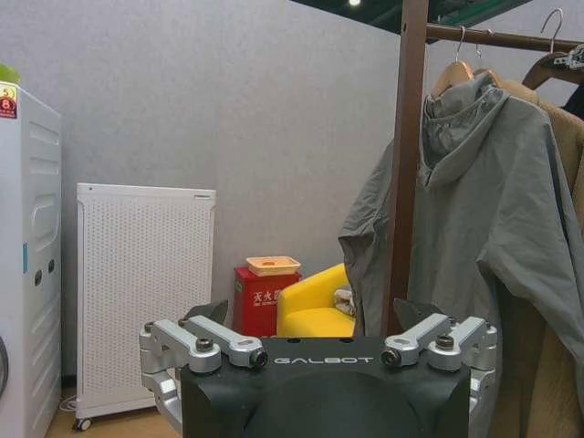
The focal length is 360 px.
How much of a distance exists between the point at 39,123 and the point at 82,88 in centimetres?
57.7

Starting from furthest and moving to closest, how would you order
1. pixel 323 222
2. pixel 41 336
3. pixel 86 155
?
pixel 323 222
pixel 86 155
pixel 41 336

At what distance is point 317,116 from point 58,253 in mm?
1640

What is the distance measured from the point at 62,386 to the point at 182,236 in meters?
1.019

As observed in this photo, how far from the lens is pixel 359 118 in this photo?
8.138 feet

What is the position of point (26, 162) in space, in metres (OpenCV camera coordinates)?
(-0.866, -0.194, 1.159)

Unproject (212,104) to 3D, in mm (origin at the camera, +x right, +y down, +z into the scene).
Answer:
(-461, -671, 2039)

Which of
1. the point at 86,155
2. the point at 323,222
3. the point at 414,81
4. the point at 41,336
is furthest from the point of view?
the point at 323,222

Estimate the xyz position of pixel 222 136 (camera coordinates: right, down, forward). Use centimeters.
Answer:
(-41.4, -50.1, 208.9)

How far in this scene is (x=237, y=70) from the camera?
2.078 m

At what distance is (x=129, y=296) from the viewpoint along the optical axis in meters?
1.563

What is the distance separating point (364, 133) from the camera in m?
2.514

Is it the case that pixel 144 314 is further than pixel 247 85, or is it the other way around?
pixel 247 85

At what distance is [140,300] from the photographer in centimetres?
158.8

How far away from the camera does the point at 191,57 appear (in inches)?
77.07

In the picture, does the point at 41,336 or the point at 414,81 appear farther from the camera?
the point at 41,336

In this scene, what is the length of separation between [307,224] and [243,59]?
1.083 m

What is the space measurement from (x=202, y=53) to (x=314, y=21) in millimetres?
760

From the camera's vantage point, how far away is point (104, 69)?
5.868 ft

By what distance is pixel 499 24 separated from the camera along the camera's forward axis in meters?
1.749

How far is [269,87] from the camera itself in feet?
7.134

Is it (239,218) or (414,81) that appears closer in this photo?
(414,81)

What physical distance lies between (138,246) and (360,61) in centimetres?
186.0
